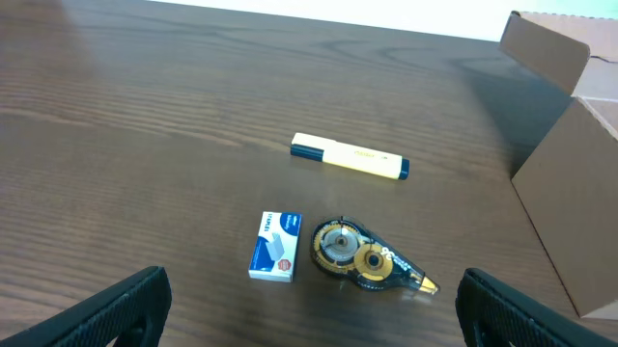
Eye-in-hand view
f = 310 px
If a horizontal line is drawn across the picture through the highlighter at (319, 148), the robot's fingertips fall below it.
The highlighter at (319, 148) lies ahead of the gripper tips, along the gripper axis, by 0.217 meters.
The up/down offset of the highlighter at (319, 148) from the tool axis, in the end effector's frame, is 0.041 meters down.
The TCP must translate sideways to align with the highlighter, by 0.008 meters right.
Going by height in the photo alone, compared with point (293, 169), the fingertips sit lower.
